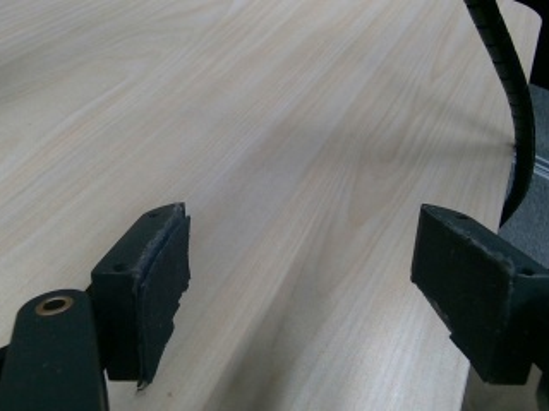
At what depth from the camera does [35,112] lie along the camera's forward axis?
199 mm

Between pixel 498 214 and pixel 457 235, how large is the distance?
146 mm

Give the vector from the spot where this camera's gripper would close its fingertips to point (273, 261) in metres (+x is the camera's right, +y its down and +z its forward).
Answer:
(-0.009, 0.018, 0.057)

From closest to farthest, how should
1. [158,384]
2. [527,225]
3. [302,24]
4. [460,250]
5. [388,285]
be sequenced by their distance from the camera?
[460,250] < [158,384] < [388,285] < [302,24] < [527,225]

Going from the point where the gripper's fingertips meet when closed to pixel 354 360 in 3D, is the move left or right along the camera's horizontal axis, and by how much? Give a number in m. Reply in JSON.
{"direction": "right", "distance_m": 0.024}

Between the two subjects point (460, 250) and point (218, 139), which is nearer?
point (460, 250)

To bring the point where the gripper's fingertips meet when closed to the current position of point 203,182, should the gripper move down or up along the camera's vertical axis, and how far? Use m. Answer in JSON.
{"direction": "up", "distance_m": 0.019}

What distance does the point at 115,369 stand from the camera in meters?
0.07

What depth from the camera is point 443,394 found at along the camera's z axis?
0.485ft

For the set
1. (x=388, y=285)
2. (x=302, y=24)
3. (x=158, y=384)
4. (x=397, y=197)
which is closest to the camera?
(x=158, y=384)

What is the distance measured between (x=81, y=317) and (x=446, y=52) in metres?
0.32

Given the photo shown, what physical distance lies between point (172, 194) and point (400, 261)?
116mm

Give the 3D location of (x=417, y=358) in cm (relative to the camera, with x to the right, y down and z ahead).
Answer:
(5.9, 6.4, 15.4)

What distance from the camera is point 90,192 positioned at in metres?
0.18

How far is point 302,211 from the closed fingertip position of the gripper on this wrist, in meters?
0.07

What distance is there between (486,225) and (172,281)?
0.588 feet

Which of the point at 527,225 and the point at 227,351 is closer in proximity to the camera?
the point at 227,351

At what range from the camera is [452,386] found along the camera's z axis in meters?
0.15

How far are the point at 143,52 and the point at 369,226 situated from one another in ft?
0.59

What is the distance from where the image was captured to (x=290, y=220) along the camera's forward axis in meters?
0.18

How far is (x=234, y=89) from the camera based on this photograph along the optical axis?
23.3 centimetres

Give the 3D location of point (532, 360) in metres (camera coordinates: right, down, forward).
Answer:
(0.049, 0.030, 0.071)

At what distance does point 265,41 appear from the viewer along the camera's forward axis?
0.878 feet

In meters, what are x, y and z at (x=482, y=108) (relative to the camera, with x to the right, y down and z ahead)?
(0.146, -0.068, 0.261)

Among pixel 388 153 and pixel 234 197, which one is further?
pixel 388 153

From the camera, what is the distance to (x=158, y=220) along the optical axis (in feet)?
0.30

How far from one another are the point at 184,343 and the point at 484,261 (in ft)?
0.37
